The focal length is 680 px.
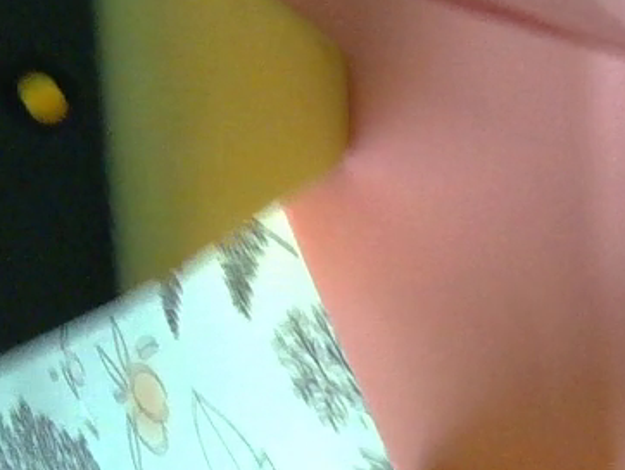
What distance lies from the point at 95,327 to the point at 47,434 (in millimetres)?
40

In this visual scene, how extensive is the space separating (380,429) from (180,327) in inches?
1.70

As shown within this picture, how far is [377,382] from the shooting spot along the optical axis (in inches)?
3.72

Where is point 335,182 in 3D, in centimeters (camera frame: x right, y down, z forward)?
(0.3, -0.7, 9.3)

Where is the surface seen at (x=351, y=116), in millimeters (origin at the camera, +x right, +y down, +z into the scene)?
(5, -15, 89)

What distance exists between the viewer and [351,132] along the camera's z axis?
90mm

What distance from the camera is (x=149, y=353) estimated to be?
130 mm

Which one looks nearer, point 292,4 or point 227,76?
point 227,76

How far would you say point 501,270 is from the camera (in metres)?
0.079

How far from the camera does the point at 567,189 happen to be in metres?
0.072

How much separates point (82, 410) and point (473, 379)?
0.098 metres

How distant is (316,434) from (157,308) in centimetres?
3.9

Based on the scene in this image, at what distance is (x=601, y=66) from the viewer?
67 millimetres

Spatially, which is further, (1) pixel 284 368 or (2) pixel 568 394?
(1) pixel 284 368

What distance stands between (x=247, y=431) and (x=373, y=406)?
2.9 cm

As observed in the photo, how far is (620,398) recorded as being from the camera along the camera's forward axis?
0.071m

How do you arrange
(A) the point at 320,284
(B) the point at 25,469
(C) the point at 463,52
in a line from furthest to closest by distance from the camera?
(B) the point at 25,469 > (A) the point at 320,284 > (C) the point at 463,52

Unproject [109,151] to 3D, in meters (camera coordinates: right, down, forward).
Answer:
(-0.016, -0.007, 0.059)

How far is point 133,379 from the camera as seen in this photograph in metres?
0.135

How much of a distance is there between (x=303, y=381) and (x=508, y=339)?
1.44 inches

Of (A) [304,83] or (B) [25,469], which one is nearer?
(A) [304,83]

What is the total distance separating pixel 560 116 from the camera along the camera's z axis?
0.071 metres

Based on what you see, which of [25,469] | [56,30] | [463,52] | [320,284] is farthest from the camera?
[25,469]
